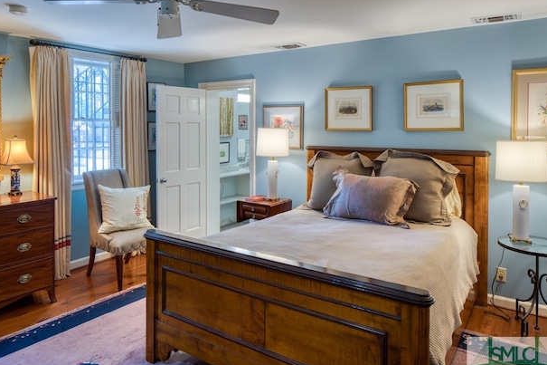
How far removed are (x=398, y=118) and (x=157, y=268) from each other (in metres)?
2.54

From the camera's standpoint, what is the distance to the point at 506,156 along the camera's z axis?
2.97 m

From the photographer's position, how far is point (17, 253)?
10.5ft

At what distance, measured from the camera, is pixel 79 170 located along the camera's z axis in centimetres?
439

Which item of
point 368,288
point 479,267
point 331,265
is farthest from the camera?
point 479,267

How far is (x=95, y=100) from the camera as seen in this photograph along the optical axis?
446 cm

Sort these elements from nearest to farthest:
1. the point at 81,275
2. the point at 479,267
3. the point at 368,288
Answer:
the point at 368,288 → the point at 479,267 → the point at 81,275

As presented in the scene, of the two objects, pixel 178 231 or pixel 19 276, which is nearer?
pixel 19 276

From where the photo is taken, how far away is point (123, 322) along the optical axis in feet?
9.91

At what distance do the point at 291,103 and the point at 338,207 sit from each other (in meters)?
1.64

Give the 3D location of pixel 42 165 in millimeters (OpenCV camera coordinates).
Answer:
(-2186, -162, 3880)

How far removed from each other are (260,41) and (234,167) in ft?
8.99

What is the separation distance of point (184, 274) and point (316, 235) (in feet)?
3.02

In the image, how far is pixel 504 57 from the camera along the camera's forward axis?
10.7 ft

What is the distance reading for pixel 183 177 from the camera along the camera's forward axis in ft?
15.9

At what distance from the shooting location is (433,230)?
2.87 m

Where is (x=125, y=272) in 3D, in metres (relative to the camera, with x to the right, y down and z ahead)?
(-1.49, 0.90, 4.14)

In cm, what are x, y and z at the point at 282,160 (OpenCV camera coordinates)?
(10, -24, 456)

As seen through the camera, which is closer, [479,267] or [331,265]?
[331,265]

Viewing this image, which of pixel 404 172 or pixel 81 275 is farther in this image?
pixel 81 275

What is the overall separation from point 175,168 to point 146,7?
2135 mm

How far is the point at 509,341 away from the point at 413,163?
55.7 inches

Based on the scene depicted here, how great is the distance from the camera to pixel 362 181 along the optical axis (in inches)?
125
